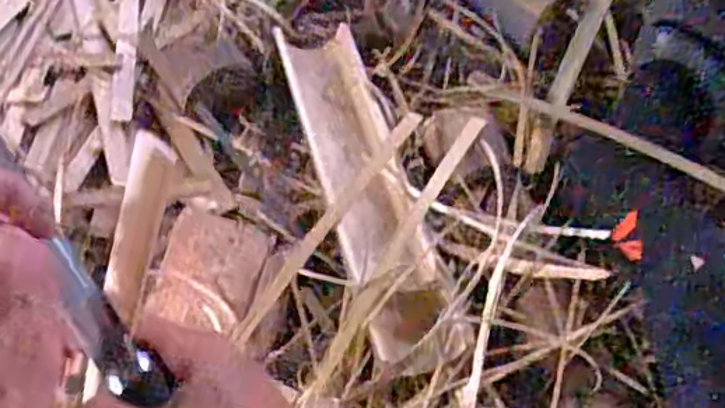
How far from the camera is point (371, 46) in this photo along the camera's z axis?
77.9cm

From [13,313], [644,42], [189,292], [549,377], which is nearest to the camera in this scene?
[13,313]

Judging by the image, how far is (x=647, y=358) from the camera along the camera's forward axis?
1.990ft

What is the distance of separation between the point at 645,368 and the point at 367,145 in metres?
0.297

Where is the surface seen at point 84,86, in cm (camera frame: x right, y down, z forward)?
(-27.0, -11.4, 79.3)

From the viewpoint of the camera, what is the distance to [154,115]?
776mm

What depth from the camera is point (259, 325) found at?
2.046 ft

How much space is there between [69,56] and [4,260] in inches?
23.03

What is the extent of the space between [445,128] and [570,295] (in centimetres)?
18.9

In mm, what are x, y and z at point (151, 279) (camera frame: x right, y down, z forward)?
(-175, 63, 677)

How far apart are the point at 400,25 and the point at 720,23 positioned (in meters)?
0.290

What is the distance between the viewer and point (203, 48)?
0.786 metres

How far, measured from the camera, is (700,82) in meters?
0.712

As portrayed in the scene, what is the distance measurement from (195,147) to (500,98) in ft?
0.944

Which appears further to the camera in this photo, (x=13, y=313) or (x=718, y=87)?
(x=718, y=87)

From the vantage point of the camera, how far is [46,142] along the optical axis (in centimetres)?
75.9

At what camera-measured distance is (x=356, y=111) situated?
0.754 meters

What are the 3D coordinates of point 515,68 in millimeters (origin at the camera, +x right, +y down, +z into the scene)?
(140, -124, 742)

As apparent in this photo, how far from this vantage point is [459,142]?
0.702 m

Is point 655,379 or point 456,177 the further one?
point 456,177

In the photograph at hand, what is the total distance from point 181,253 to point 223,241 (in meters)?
0.037

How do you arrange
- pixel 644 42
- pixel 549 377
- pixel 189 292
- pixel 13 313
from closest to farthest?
pixel 13 313 → pixel 549 377 → pixel 189 292 → pixel 644 42

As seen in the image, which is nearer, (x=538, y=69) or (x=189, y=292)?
(x=189, y=292)
